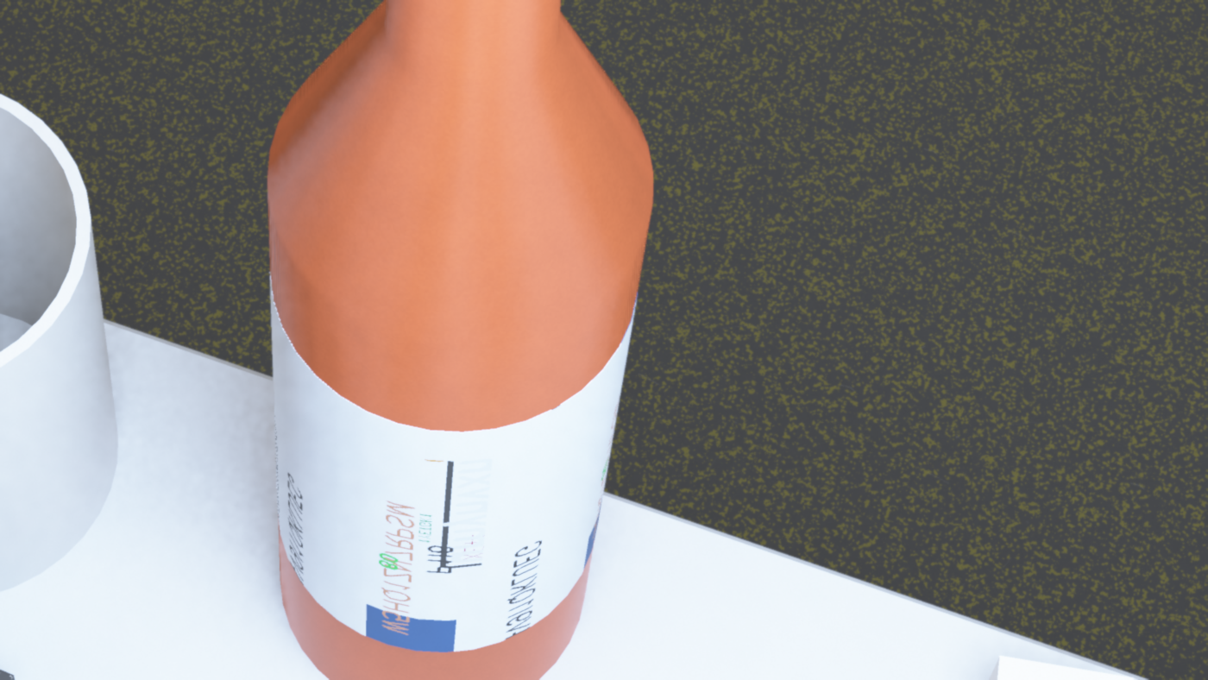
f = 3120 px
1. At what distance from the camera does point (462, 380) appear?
2.0 feet
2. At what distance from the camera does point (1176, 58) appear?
6.0 feet
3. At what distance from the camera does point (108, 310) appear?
5.5 feet
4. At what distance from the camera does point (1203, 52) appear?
6.0 feet
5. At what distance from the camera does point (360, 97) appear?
1.9 feet
